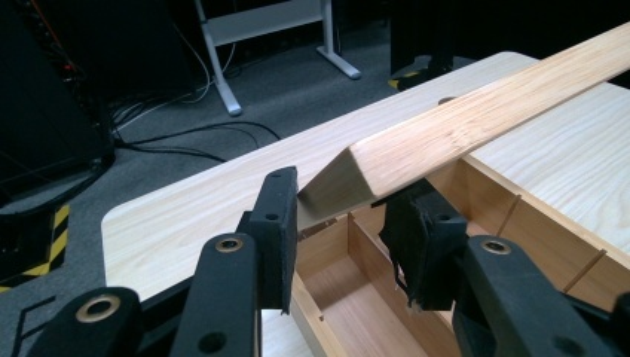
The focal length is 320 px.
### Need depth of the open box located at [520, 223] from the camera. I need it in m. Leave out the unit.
0.30

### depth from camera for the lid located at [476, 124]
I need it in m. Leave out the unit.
0.08

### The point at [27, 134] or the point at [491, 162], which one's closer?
point at [491, 162]

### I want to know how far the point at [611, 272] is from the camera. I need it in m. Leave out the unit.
0.24

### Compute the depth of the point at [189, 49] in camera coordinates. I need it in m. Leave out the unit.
2.06

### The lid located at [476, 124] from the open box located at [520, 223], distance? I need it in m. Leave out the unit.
0.27

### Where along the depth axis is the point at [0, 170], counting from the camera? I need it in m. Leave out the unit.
1.33

